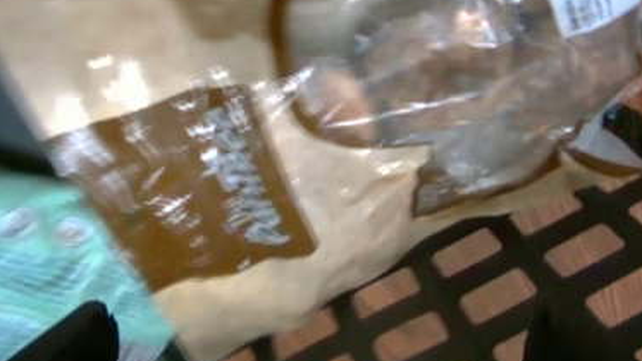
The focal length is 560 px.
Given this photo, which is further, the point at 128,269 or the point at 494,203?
the point at 494,203

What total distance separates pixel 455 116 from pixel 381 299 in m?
0.082

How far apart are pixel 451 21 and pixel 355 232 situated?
0.080 meters

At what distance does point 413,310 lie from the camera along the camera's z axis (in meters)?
0.222

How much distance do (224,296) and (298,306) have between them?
30mm

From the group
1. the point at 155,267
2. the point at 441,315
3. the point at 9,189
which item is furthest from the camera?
the point at 441,315

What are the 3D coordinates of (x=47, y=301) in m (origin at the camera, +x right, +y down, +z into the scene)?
(-0.094, 0.042, 0.192)

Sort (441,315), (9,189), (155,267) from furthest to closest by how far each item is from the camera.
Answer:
(441,315)
(155,267)
(9,189)

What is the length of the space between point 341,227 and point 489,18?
8.7cm

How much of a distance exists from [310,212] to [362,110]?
1.52 inches

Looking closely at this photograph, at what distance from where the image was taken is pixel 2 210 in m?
0.171

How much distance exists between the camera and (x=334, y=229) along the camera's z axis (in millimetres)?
199

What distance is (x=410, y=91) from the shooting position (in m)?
0.187

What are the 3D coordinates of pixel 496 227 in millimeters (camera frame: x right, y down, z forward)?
(72, 19, 234)

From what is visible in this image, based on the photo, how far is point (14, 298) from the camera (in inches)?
7.38

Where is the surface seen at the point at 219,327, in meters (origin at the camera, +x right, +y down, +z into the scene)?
(-0.039, 0.056, 0.217)

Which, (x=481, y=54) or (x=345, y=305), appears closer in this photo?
(x=481, y=54)

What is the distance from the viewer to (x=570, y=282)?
0.208 metres

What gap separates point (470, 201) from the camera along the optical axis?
0.221 meters

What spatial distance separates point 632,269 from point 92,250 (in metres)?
0.189

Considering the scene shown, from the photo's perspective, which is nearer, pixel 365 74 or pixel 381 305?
pixel 365 74

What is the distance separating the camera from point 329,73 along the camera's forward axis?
0.589ft

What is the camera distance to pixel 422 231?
0.221 metres
